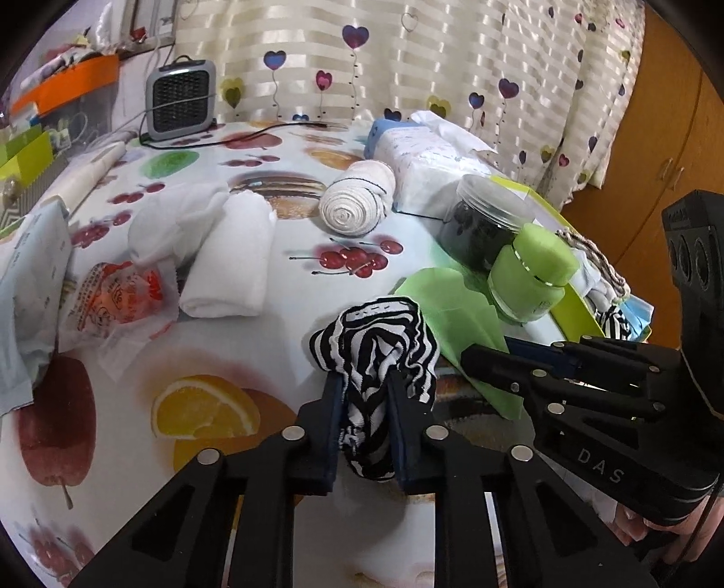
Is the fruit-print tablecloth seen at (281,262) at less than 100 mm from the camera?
No

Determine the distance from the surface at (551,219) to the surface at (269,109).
568 mm

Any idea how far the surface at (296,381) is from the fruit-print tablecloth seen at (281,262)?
83 mm

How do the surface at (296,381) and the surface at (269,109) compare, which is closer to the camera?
The surface at (296,381)

